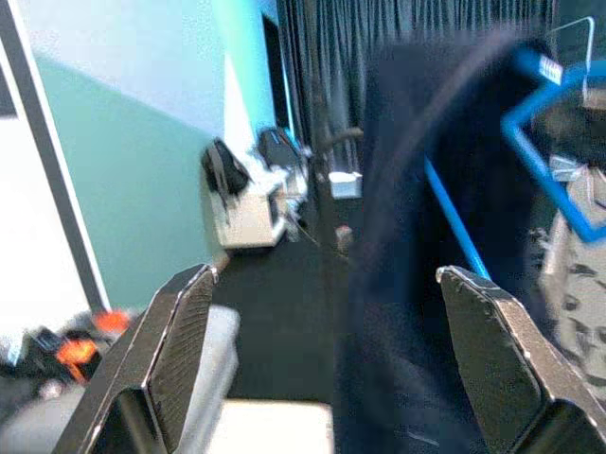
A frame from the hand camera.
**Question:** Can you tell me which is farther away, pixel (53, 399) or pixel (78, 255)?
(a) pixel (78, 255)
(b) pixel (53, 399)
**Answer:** a

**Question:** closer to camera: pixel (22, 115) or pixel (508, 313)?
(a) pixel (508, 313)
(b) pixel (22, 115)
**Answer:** a

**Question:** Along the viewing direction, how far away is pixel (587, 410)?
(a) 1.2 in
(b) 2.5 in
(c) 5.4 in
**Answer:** b

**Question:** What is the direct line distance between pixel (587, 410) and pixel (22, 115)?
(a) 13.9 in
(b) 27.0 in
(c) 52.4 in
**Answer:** c

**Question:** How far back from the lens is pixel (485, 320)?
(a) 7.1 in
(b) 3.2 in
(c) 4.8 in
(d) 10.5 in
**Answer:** b

